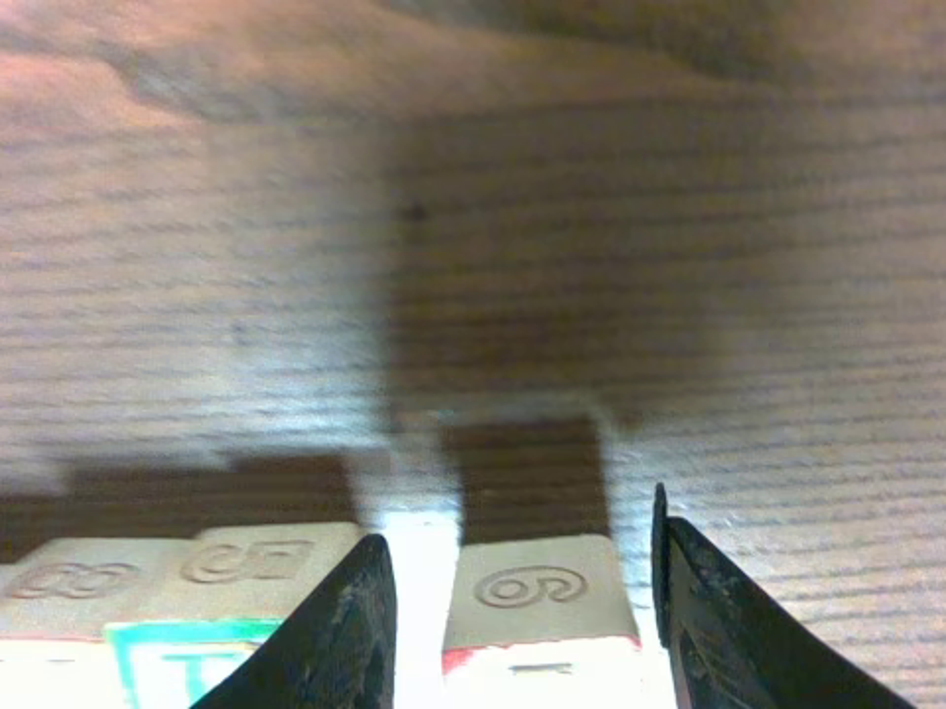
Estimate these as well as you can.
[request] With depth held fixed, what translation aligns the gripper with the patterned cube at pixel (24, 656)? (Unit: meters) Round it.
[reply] Left: 0.07 m and down: 0.01 m
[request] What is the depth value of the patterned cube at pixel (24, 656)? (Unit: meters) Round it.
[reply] 0.09 m
